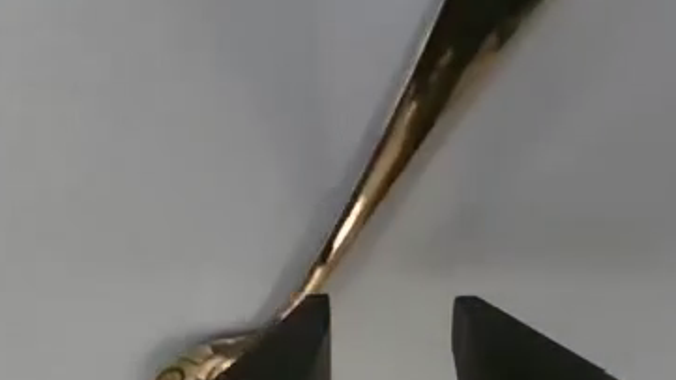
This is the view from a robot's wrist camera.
[request] From what the wrist cam shows, up or down to be dead-on the spoon at (412, 116)?
[reply] up
[request] Camera-to-spoon at (412, 116) range? Round it. Spell it out.
[reply] four inches
